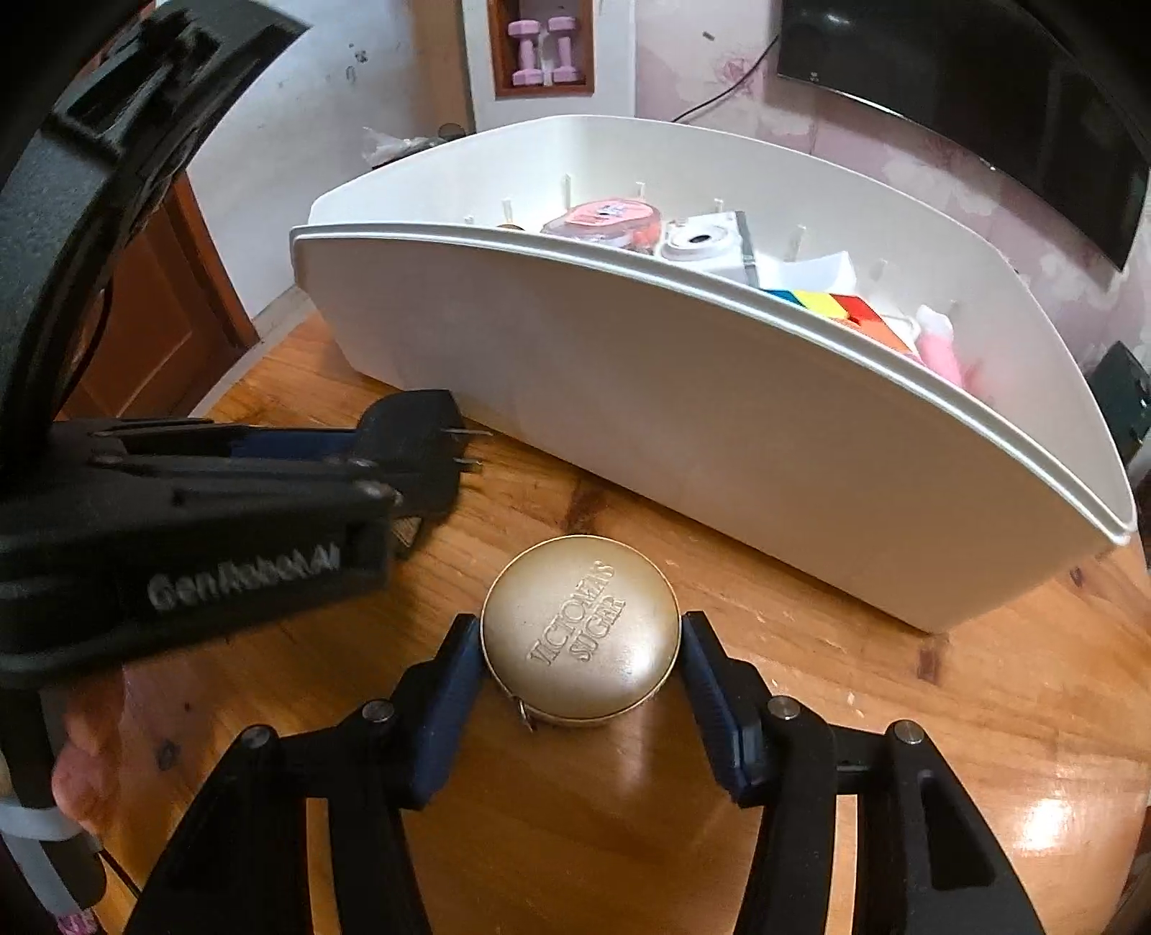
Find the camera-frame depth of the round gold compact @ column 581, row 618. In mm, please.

roughly 110 millimetres

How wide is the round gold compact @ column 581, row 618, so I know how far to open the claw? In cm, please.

roughly 5.2 centimetres

